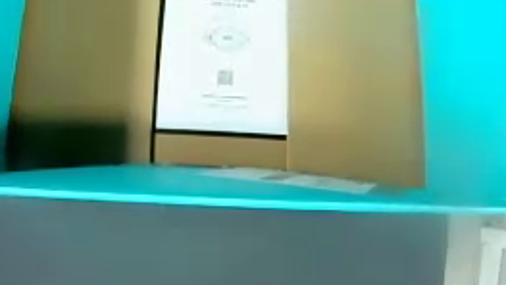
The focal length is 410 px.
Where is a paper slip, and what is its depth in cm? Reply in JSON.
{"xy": [224, 49], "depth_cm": 34.6}
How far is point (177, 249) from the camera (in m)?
0.350
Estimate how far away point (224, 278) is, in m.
0.351
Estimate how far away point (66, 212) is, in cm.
34.7
